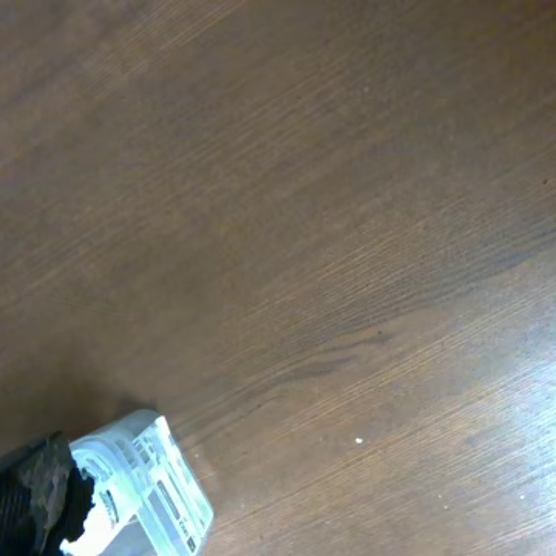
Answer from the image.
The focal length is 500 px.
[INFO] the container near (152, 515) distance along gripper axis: 15.4 cm.
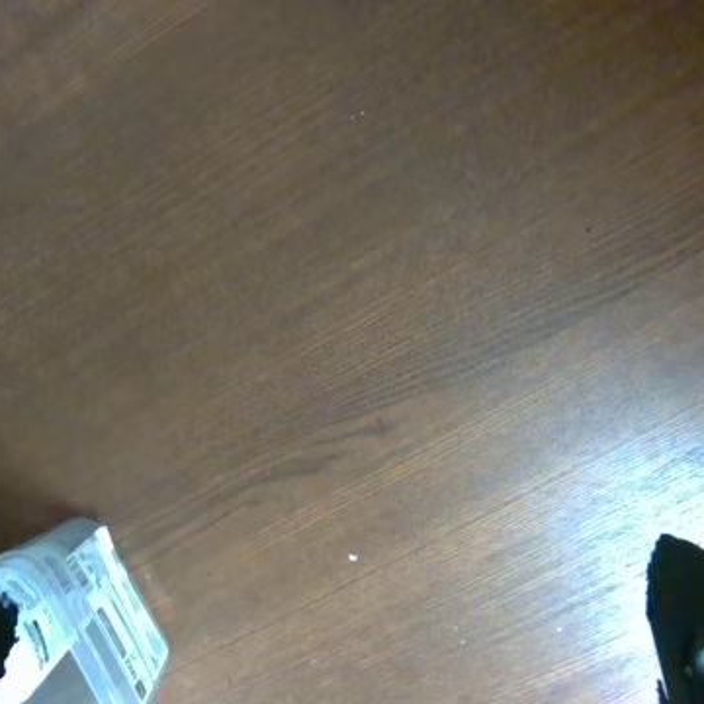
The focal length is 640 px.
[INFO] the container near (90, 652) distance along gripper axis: 15.3 cm.
